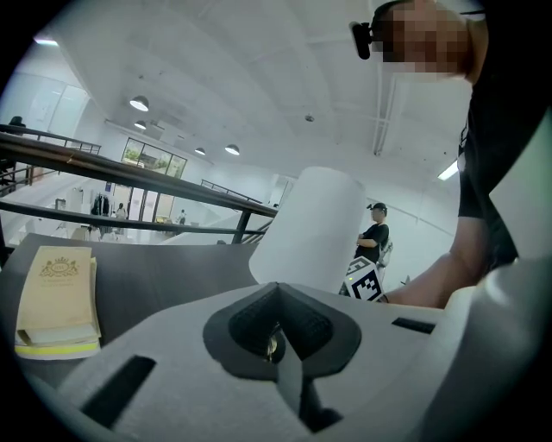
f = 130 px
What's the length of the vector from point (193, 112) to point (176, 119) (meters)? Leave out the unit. 1.37
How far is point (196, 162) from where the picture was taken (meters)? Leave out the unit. 6.35
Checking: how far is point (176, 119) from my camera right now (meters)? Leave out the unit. 4.06
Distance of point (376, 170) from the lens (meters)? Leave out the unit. 2.98
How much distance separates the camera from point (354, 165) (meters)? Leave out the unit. 3.29
